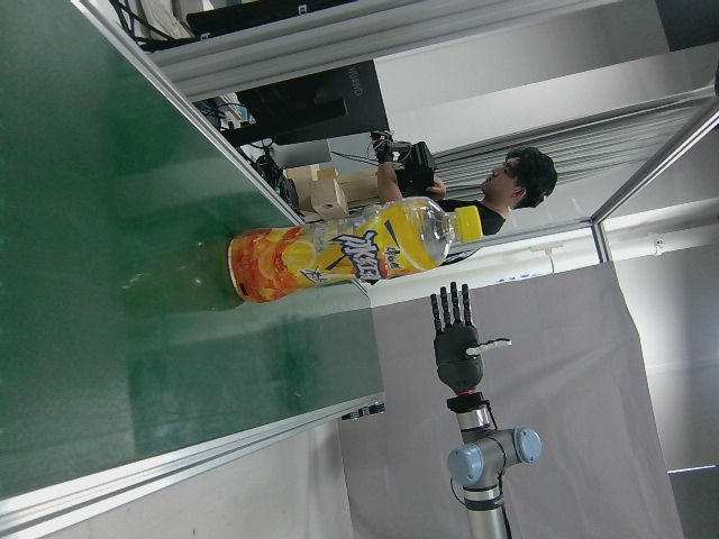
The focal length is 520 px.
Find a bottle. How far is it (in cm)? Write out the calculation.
Location: (402, 236)
Edges: (230, 273), (480, 221)
Apparent size = √((480 − 230)² + (273 − 221)²) = 255 px
Actual size ≈ 21.7 cm
Distance from the camera = focal length × actual size / apparent size = 520 × 21.7 / 255 = 44.3 cm
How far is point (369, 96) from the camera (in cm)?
122.8
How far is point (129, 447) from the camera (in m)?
0.260
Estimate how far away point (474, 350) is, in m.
1.236
